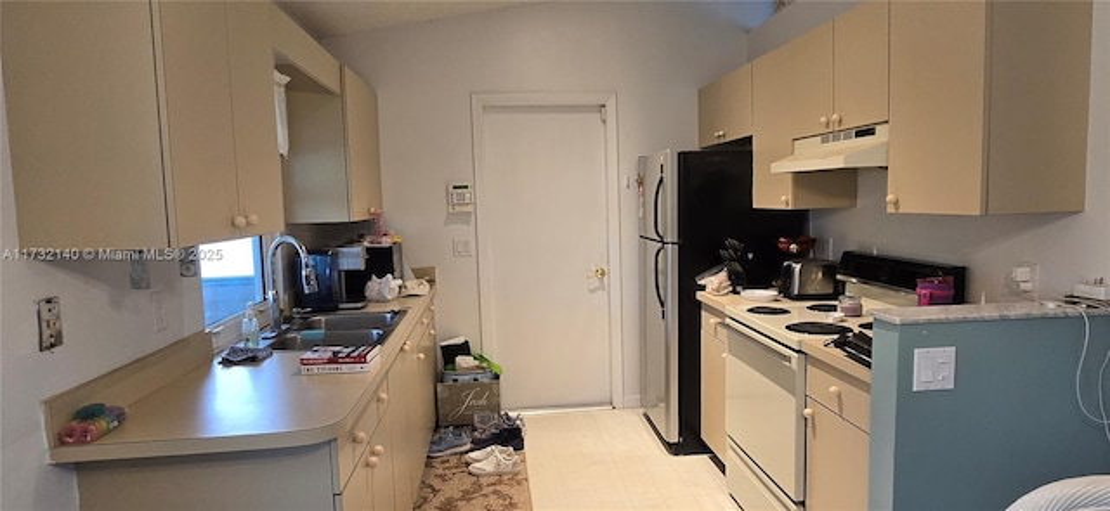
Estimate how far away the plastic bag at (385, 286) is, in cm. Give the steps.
Edge pixels: (365, 289), (400, 289)
Physical span ≈ 17.6 cm
Apparent span = 400 - 365 = 35 px
Focal length ≈ 660 px
Distance from the camera = focal length * physical span / apparent span = 660 * 17.6 / 35 = 331.9 cm
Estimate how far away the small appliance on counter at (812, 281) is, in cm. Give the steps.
Edge pixels: (780, 280), (837, 280)
Physical span ≈ 27.0 cm
Apparent span = 837 - 780 = 57 px
Distance from the camera = focal length * physical span / apparent span = 660 * 27.0 / 57 = 312.6 cm
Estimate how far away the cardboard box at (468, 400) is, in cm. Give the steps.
Edge pixels: (436, 403), (501, 403)
Physical span ≈ 37.5 cm
Apparent span = 501 - 436 = 65 px
Distance from the camera = focal length * physical span / apparent span = 660 * 37.5 / 65 = 380.8 cm
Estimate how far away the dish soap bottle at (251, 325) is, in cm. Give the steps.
Edge pixels: (248, 304), (251, 347)
Physical span ≈ 16.2 cm
Apparent span = sqrt((251 - 248)^2 + (347 - 304)^2) = 43 px
Distance from the camera = focal length * physical span / apparent span = 660 * 16.2 / 43 = 248.7 cm
